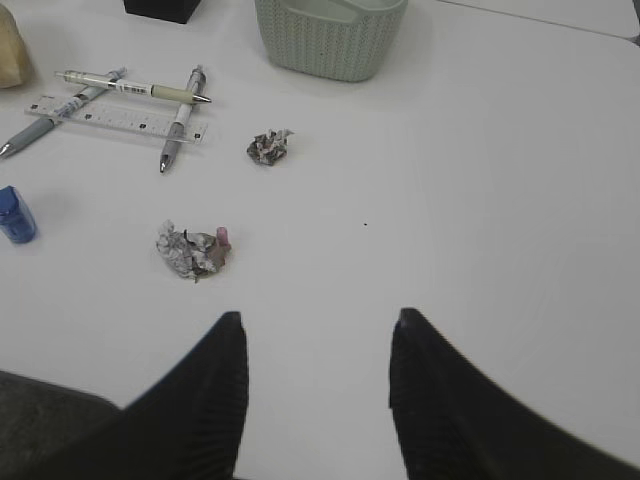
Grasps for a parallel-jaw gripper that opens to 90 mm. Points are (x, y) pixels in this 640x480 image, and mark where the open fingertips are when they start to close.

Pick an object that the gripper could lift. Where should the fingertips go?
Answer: [[137, 243], [245, 266]]

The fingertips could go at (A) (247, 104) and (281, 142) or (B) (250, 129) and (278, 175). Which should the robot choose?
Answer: B

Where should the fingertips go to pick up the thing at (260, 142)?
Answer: [[259, 133], [284, 165]]

